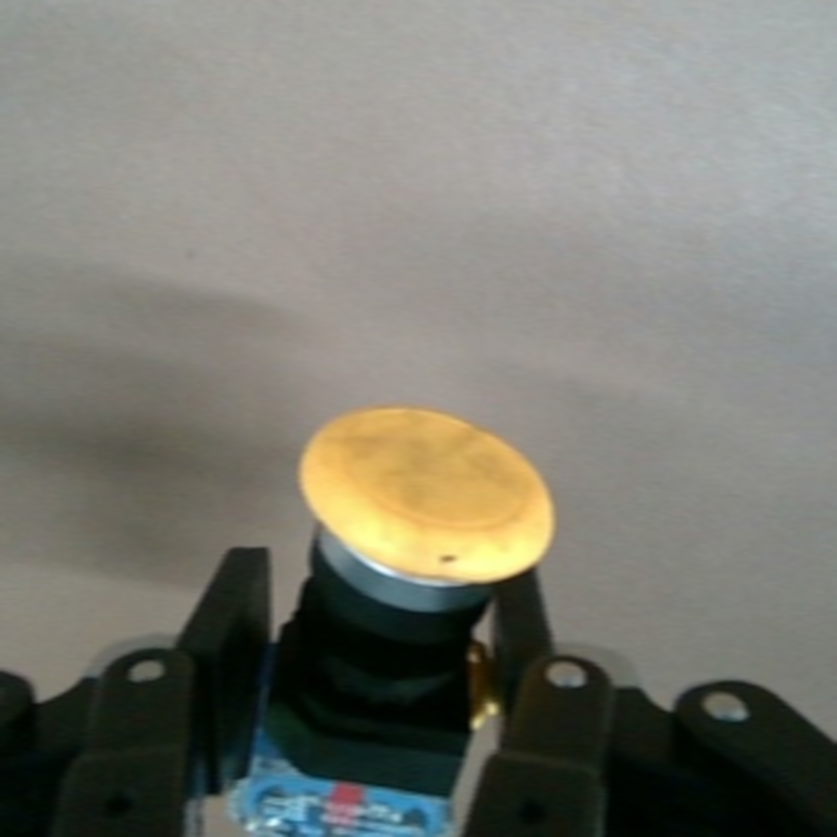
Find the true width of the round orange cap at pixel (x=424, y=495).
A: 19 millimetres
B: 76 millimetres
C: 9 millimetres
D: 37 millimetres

D

